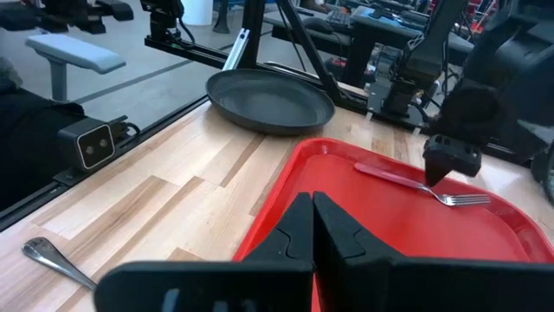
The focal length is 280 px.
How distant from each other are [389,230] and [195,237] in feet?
0.785

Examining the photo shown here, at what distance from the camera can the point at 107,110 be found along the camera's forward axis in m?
2.036

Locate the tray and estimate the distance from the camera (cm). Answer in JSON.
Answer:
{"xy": [389, 217], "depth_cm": 37.8}

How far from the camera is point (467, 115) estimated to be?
1.053 feet

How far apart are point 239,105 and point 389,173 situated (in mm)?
299

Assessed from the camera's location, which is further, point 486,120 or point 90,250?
point 486,120

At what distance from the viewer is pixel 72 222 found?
0.266 metres

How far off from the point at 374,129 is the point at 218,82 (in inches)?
13.23

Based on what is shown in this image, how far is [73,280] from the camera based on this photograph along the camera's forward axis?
0.737 feet

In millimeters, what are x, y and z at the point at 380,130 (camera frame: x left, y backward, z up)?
(-215, -595, 61)

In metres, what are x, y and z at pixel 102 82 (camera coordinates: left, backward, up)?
(1.504, -2.348, 0.647)

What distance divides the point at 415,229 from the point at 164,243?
31.0cm

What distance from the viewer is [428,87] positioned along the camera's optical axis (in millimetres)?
587

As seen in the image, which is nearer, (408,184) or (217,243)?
(217,243)

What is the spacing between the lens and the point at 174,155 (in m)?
0.380

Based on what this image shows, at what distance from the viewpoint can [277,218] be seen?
1.096 ft

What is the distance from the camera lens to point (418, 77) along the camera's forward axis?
57.7 cm

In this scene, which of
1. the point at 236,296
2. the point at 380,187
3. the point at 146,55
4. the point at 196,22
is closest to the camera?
the point at 236,296

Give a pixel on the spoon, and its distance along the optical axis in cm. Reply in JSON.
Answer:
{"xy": [56, 261], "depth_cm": 23.2}
